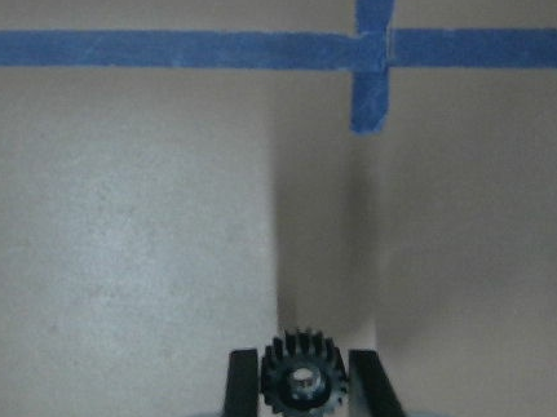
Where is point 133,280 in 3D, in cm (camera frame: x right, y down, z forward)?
(-4.3, 2.1, 17.8)

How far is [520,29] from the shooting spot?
15.1 centimetres

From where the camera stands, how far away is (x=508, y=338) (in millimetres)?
172

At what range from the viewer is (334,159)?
16.4 cm

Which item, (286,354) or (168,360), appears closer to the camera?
(286,354)

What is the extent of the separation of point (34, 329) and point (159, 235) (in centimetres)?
5.1

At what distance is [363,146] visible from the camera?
162 millimetres

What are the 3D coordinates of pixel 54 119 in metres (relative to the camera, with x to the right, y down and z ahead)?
(-0.064, -0.025, 0.168)

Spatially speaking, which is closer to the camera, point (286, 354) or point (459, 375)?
point (286, 354)

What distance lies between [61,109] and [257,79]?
0.187 ft

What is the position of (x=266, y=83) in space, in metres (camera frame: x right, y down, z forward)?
(-0.003, -0.034, 0.160)

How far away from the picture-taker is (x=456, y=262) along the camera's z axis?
0.168m

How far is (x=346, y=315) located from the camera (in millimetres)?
174

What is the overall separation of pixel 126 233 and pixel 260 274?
4.1 centimetres

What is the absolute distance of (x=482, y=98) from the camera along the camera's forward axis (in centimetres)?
15.6

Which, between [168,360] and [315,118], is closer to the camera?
[315,118]

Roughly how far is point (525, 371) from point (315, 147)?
87mm

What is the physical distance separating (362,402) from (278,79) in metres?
0.083

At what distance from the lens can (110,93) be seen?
0.539ft

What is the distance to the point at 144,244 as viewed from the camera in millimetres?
175

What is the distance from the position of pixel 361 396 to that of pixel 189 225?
0.218 ft
